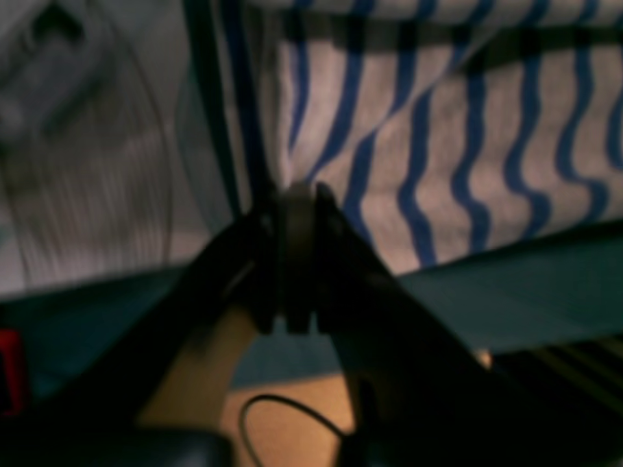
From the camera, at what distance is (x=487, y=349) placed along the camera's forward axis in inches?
6.71

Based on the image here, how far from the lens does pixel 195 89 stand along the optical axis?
12.5 cm

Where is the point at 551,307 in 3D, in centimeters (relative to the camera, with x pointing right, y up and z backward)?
(11.1, -3.4, -16.8)

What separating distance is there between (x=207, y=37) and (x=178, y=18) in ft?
0.037

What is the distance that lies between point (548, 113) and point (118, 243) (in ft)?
0.580

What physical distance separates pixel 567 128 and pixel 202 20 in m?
0.144

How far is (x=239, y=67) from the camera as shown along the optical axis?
0.399ft

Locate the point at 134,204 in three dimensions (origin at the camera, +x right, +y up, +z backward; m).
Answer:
(-0.069, 0.011, -0.135)

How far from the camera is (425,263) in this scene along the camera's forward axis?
148mm

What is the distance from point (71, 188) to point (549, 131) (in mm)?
188

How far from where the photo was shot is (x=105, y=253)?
0.138 metres

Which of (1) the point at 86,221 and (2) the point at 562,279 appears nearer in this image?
(1) the point at 86,221

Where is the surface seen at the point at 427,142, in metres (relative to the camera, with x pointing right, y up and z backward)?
(0.044, 0.034, -0.136)

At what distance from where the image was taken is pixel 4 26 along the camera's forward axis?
0.319 feet

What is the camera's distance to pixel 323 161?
0.413 ft

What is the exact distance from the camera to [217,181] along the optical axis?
0.446 ft

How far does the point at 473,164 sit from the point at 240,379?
0.139m

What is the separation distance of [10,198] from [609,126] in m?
0.238

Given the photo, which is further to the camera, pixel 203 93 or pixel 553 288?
pixel 553 288

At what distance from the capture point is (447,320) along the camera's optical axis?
163mm

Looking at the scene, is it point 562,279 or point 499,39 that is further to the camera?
point 562,279
